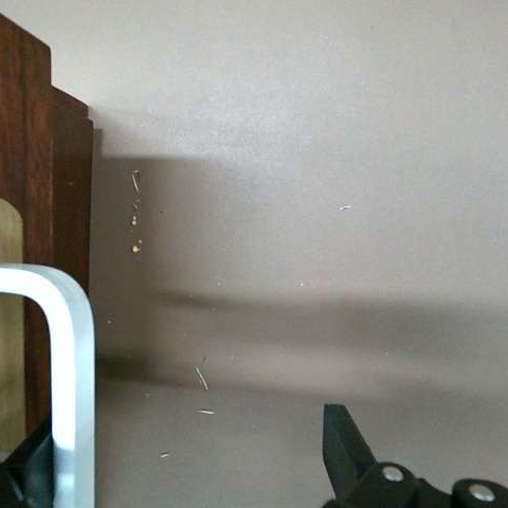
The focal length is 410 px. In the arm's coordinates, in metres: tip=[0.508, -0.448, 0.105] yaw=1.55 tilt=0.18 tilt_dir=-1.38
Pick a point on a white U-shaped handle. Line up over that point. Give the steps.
White U-shaped handle: at (49, 286)
Going straight down, the gripper lands at: (243, 329)
Error right in the image ≈ -0.036 m
Error up in the image ≈ 0.060 m
Image right, in the arm's axes = (cos(yaw), sin(yaw)) = (cos(1.55), sin(1.55)) = (0.021, 1.000)
Image up, in the arm's axes = (-sin(yaw), cos(yaw)) = (-1.000, 0.021)
Move = error right × image right + error up × image up = -0.036 × (0.021, 1.000) + 0.060 × (-1.000, 0.021) = (-0.061, -0.035) m
Target = tip + move = (0.508, -0.448) + (-0.061, -0.035) = (0.447, -0.483) m
Distance to move = √((-0.061)² + (-0.035)²) = 0.070 m
Already lined up (within 0.02 m)? 0.070 ≥ 0.02, so no
